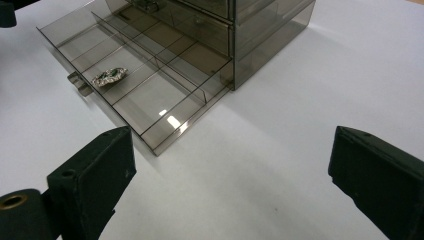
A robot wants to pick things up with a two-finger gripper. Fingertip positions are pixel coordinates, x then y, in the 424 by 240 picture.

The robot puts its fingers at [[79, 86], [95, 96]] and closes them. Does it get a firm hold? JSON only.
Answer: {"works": false, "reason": "too_narrow"}

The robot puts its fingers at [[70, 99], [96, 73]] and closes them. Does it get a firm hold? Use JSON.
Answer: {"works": true}

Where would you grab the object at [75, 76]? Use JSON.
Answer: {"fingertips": [[67, 97], [98, 77]]}

